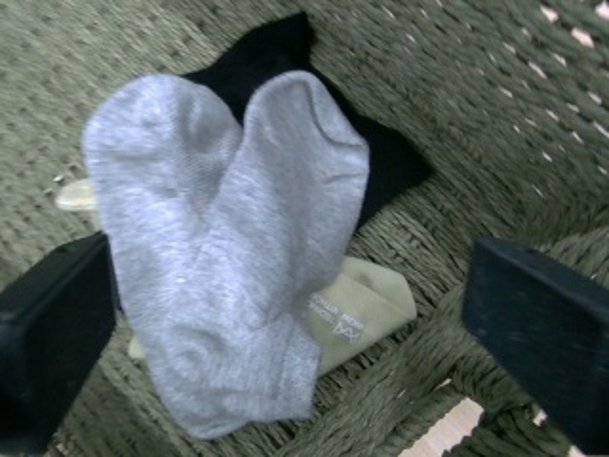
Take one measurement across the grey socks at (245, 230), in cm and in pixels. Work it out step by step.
Actual size ≈ 13.4 cm
Edges: (210, 90), (292, 417)
Apparent size = √((292 - 210)² + (417 - 90)²) = 337 px
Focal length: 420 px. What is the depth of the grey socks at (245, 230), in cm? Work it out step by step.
Distance from the camera = focal length × actual size / apparent size = 420 × 13.4 / 337 = 16.7 cm
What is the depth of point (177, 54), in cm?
22.1
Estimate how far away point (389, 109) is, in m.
0.202
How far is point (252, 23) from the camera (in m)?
0.215
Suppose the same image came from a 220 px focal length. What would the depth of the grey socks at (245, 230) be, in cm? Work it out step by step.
Distance from the camera = focal length × actual size / apparent size = 220 × 13.4 / 337 = 8.7 cm
